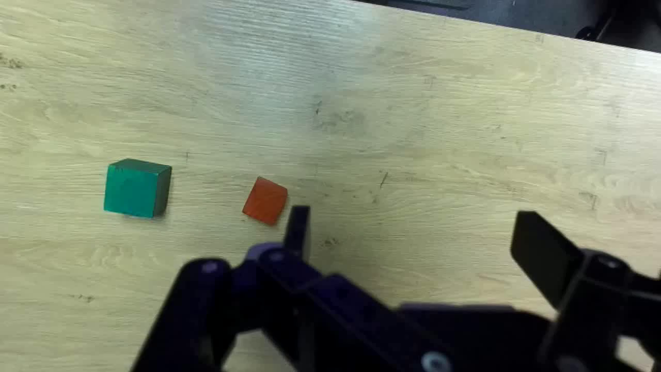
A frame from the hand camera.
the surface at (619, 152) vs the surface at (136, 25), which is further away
the surface at (619, 152)

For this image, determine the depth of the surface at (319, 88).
17.4 inches

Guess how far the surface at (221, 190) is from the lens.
17.8 inches

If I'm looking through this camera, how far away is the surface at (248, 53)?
16.8 inches

